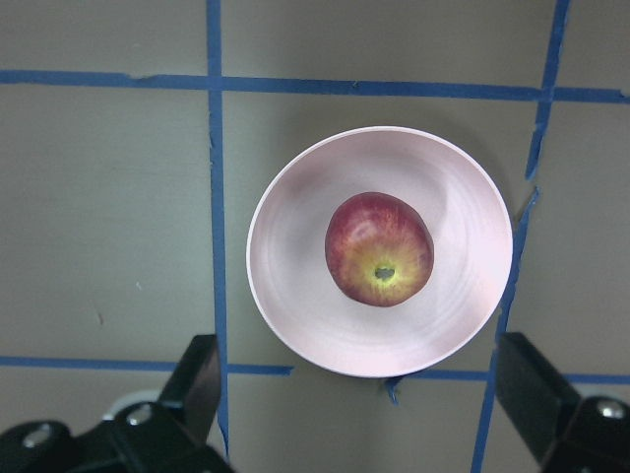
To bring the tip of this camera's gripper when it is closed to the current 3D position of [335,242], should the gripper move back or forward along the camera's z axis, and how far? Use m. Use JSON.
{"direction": "forward", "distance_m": 0.138}

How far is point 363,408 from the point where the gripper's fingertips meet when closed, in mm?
282

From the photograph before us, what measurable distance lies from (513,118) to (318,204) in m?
0.154

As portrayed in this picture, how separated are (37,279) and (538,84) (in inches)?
16.28

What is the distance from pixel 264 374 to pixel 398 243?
0.194 meters

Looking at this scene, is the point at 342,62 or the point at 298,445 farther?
the point at 298,445

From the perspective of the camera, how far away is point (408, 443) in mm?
427

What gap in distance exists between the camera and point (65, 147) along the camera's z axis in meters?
0.340

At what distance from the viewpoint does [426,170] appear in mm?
334

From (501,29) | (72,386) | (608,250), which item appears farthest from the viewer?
(72,386)

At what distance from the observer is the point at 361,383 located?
0.406 m

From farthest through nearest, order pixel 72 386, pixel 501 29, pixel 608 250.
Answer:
pixel 72 386
pixel 608 250
pixel 501 29

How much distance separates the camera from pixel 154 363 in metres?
0.399

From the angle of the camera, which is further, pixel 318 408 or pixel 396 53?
pixel 318 408

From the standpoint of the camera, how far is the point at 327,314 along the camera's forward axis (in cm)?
37.3

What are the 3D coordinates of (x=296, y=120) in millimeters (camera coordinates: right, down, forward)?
(-19, -83, 334)

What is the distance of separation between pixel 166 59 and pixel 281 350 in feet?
0.802

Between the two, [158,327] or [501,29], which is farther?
[158,327]

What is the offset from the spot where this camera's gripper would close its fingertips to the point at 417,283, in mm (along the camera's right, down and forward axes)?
(49, -8, 133)

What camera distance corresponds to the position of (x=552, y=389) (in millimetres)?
109

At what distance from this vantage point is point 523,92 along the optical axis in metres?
0.327

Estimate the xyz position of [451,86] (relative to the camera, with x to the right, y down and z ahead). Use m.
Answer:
(0.091, -0.105, 0.326)

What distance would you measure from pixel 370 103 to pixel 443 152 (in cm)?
6.3

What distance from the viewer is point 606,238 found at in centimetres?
36.2

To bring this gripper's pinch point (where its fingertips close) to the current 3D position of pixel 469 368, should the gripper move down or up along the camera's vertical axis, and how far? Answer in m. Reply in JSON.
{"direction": "down", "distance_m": 0.077}

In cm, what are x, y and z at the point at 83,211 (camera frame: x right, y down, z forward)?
(-18.5, -1.8, 35.6)

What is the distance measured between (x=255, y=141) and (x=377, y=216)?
0.113m
